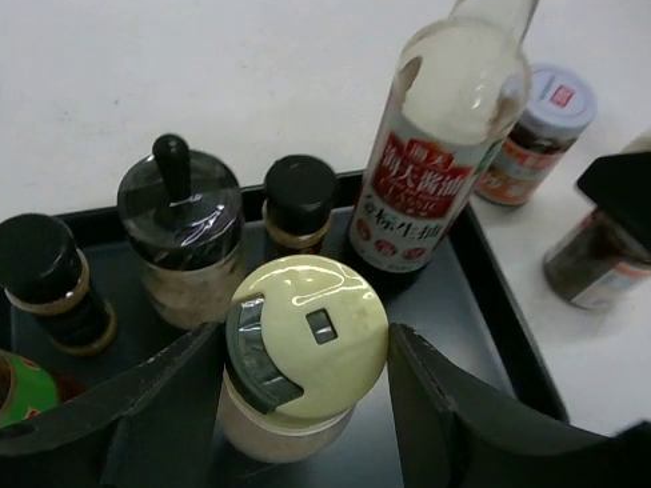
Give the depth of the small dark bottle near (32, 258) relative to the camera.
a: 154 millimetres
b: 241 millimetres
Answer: b: 241 millimetres
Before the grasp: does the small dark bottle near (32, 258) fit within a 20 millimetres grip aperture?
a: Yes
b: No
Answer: b: No
